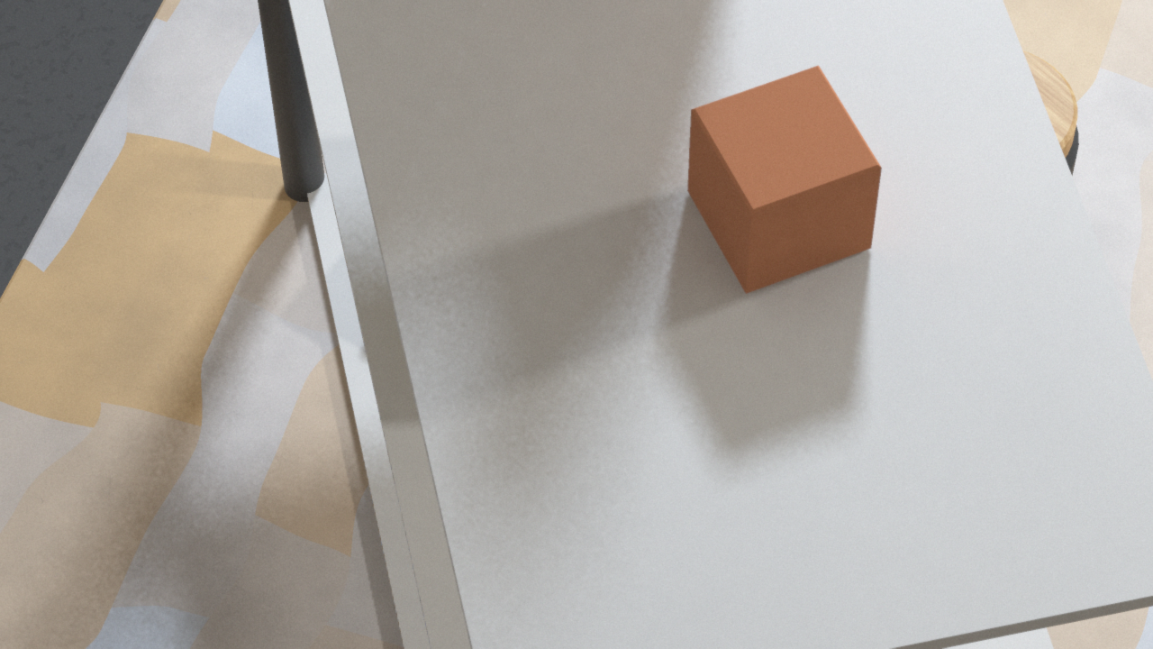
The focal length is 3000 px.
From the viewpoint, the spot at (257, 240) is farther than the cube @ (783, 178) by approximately 50.1 centimeters.
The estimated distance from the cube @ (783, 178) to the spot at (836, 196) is 1.6 centimeters.
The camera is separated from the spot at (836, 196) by 83.4 centimeters.
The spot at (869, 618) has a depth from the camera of 79.7 centimeters.
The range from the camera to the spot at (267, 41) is 125.4 centimeters.
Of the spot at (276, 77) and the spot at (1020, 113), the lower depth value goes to the spot at (1020, 113).
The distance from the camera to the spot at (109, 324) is 130.5 centimeters.
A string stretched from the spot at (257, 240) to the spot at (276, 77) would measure 9.1 centimeters.
